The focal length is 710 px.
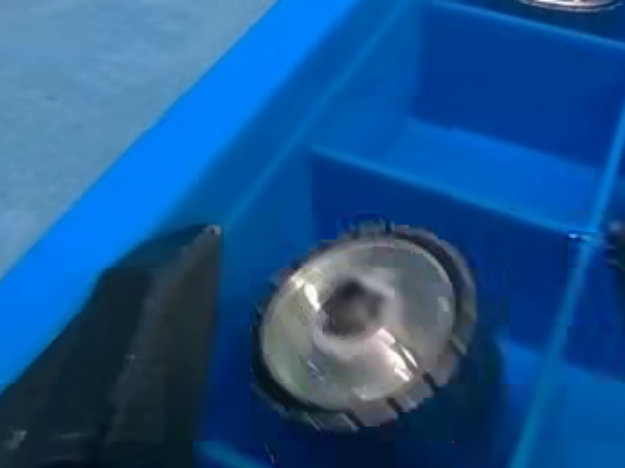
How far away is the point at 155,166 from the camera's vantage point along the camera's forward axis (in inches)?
4.34

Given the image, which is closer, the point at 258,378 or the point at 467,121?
the point at 258,378

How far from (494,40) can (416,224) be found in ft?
0.191

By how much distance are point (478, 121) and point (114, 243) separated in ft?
0.359

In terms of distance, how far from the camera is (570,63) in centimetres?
15.7

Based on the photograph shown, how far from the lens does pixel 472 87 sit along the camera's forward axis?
6.83 inches

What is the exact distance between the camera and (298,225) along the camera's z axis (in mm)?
140

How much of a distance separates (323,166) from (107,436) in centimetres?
8.2

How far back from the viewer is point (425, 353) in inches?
4.30

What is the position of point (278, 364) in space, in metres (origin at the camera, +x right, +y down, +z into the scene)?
(-0.005, 0.021, 0.116)

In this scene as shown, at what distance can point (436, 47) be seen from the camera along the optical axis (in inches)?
6.75

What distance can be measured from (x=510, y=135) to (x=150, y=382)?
0.427 feet

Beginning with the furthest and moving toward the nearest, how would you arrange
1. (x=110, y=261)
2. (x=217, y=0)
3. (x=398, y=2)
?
(x=217, y=0) > (x=398, y=2) > (x=110, y=261)

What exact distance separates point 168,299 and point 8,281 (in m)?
0.031

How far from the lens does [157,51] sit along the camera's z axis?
225 mm

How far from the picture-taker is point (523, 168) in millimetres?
174

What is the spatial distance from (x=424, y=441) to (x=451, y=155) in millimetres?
88

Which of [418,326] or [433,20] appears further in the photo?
[433,20]

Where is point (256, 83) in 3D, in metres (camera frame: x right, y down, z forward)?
(-0.010, -0.026, 0.122)

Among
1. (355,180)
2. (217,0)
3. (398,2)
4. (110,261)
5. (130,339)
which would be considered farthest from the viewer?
(217,0)

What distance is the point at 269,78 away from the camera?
0.403 ft

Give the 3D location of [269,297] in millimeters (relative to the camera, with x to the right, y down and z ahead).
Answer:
(-7, 11, 123)

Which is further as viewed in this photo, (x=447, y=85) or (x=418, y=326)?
(x=447, y=85)
